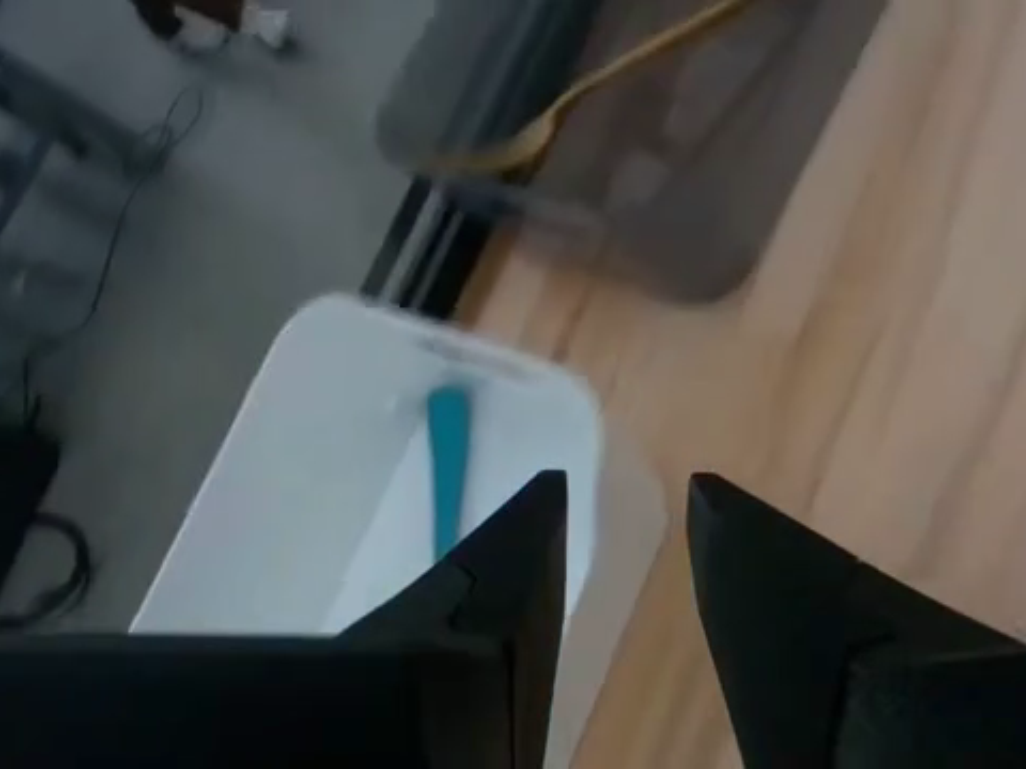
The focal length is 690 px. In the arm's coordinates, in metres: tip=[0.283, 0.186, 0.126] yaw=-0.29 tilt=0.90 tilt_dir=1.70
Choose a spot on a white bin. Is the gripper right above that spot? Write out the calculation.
White bin: pixel (302, 543)
Where the gripper would land: (802, 615)
Gap right in the image ~ -0.179 m
Gap up in the image ~ 0.034 m
Image right, in the arm's axes = (cos(yaw), sin(yaw)) = (cos(-0.29), sin(-0.29)) = (0.958, -0.286)
Image up, in the arm's axes = (-sin(yaw), cos(yaw)) = (0.286, 0.958)
Move = gap right * image right + gap up * image up = -0.179 * (0.958, -0.286) + 0.034 * (0.286, 0.958) = (-0.162, 0.084) m
Target = tip + move = (0.283, 0.186) + (-0.162, 0.084) = (0.121, 0.270) m
Length of the move = sqrt((-0.162)**2 + 0.084**2) = 0.182 m
Lined up (within 0.02 m)? 0.182 >= 0.02, so no
